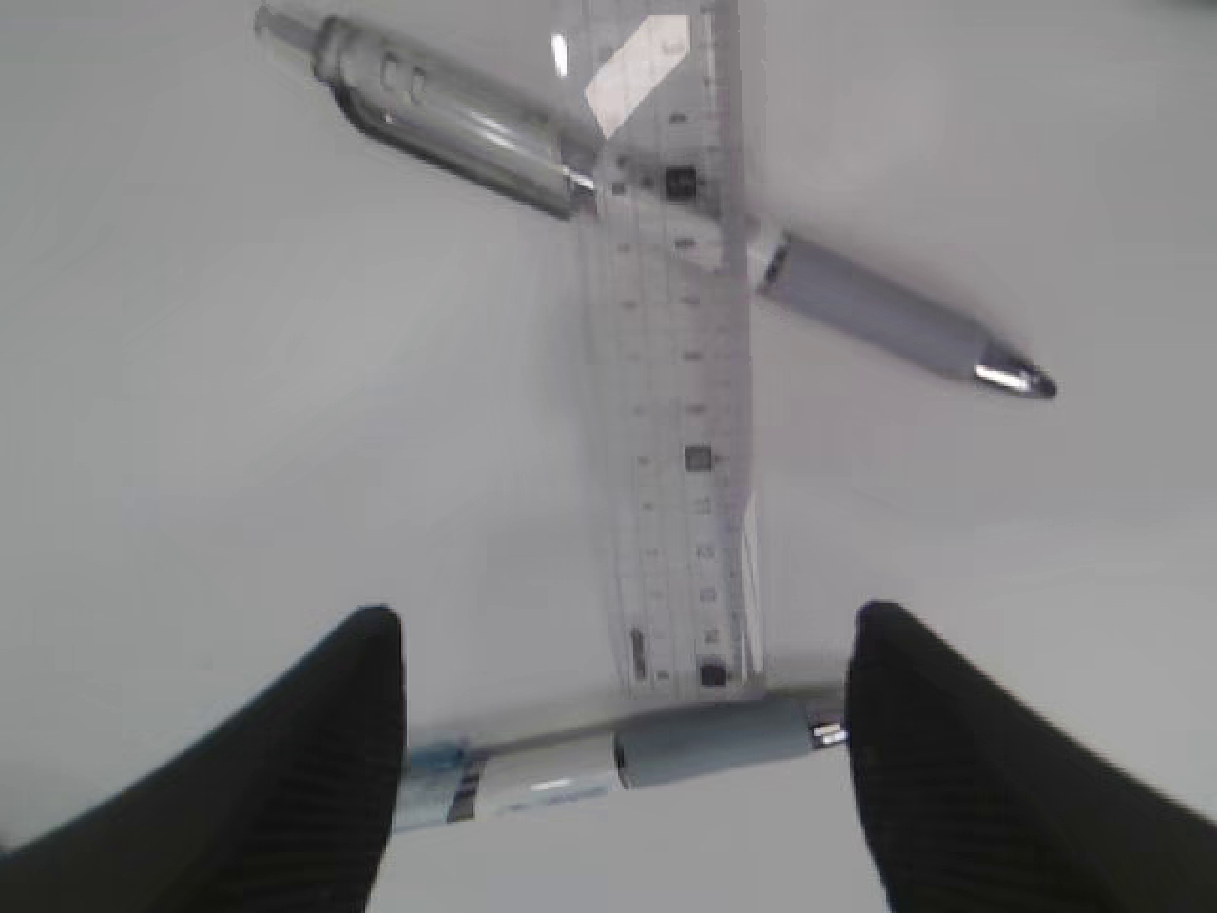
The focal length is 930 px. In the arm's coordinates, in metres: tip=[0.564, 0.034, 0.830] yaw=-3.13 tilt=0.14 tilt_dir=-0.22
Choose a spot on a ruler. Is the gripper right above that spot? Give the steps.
Ruler: pixel (653, 67)
Where the gripper would land: (667, 493)
Gap right in the image ≈ -0.004 m
Gap up in the image ≈ 0.074 m
Image right, in the arm's axes = (cos(yaw), sin(yaw)) = (cos(-3.13), sin(-3.13)) = (-1.000, -0.012)
Image up, in the arm's axes = (-sin(yaw), cos(yaw)) = (0.012, -1.000)
Move = gap right × image right + gap up × image up = -0.004 × (-1.000, -0.012) + 0.074 × (0.012, -1.000) = (0.005, -0.074) m
Target = tip + move = (0.564, 0.034) + (0.005, -0.074) = (0.569, -0.040) m
Length of the move = √(0.005² + (-0.074)²) = 0.074 m
Lined up (within 0.02 m)? 0.074 ≥ 0.02, so no
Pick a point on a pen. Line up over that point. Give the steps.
Pen: pixel (411, 99)
Where the gripper would land: (667, 493)
Gap right in the image ≈ -0.042 m
Gap up in the image ≈ 0.068 m
Image right, in the arm's axes = (cos(yaw), sin(yaw)) = (cos(-3.13), sin(-3.13)) = (-1.000, -0.012)
Image up, in the arm's axes = (-sin(yaw), cos(yaw)) = (0.012, -1.000)
Move = gap right × image right + gap up × image up = -0.042 × (-1.000, -0.012) + 0.068 × (0.012, -1.000) = (0.043, -0.067) m
Target = tip + move = (0.564, 0.034) + (0.043, -0.067) = (0.607, -0.033) m
Length of the move = √(0.043² + (-0.067)²) = 0.080 m
Lined up to begin with (within 0.02 m)? 0.080 ≥ 0.02, so no
